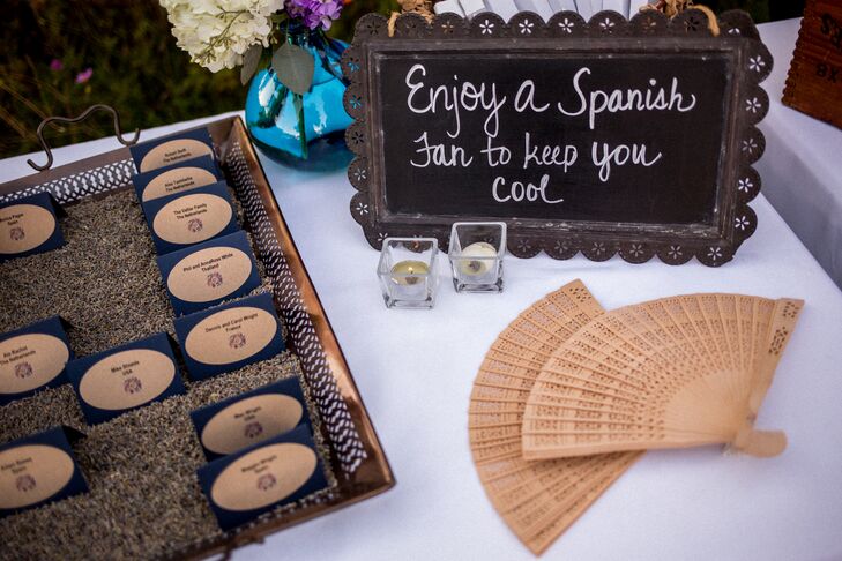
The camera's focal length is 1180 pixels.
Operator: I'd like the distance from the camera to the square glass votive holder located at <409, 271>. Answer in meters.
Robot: 1.088 m
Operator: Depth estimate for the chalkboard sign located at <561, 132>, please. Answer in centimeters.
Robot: 106.7 cm
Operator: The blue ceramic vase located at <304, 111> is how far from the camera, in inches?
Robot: 46.3 in
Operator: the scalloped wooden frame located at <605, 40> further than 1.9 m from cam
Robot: No
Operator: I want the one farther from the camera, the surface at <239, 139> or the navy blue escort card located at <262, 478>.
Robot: The surface at <239, 139>
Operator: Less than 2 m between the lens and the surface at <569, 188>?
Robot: Yes
